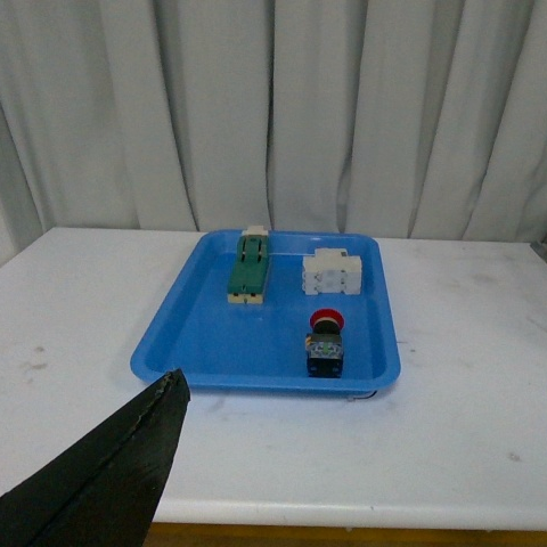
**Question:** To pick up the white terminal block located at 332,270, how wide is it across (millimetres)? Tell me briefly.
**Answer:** Looks like 74 mm.

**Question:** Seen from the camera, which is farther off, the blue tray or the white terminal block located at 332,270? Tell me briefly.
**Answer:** Probably the white terminal block.

